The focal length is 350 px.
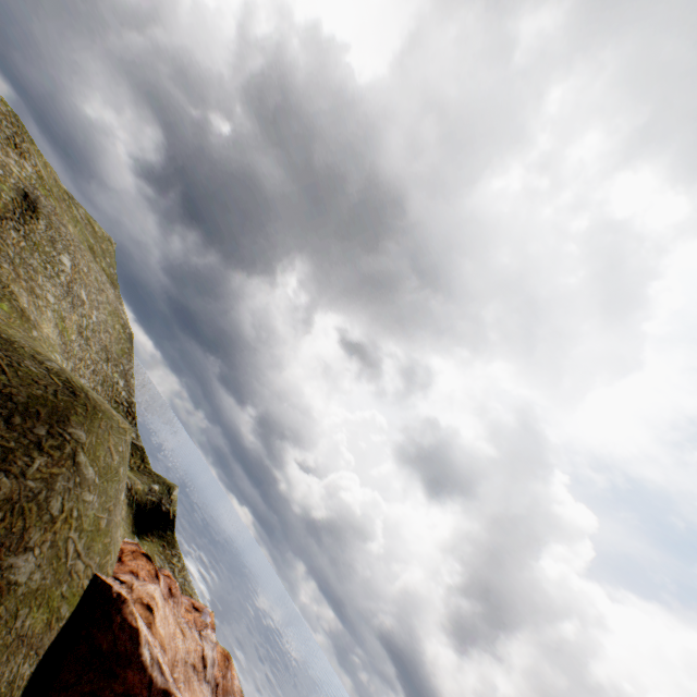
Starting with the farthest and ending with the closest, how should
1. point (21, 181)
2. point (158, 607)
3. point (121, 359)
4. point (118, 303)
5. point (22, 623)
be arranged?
point (118, 303) > point (121, 359) > point (21, 181) > point (158, 607) > point (22, 623)

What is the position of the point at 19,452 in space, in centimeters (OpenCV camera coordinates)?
(-1691, 534, 1789)

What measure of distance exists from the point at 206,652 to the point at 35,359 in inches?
1039

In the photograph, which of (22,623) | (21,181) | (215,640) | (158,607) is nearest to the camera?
(22,623)

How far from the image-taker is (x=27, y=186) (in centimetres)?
4216

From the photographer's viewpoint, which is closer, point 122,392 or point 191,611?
point 191,611

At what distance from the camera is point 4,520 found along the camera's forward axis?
16.3 m

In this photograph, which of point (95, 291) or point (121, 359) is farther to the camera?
point (121, 359)

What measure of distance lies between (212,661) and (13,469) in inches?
974

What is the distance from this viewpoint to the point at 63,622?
60.6 feet

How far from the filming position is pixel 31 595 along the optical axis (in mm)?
16641

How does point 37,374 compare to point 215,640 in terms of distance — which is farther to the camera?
point 215,640

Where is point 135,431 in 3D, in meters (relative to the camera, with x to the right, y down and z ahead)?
(-29.33, 11.48, 48.00)

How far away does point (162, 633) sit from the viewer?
76.2 ft

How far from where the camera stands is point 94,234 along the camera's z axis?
2677 inches

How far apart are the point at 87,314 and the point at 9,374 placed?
29.6m

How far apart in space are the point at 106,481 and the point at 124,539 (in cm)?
934

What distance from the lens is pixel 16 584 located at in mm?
16031

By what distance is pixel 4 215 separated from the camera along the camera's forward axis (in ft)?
113

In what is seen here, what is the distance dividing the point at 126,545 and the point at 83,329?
28835mm

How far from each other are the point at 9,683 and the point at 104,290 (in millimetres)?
49123

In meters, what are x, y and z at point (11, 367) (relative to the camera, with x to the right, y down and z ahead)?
(-20.07, 1.13, 20.75)

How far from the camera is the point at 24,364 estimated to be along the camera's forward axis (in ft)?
71.7
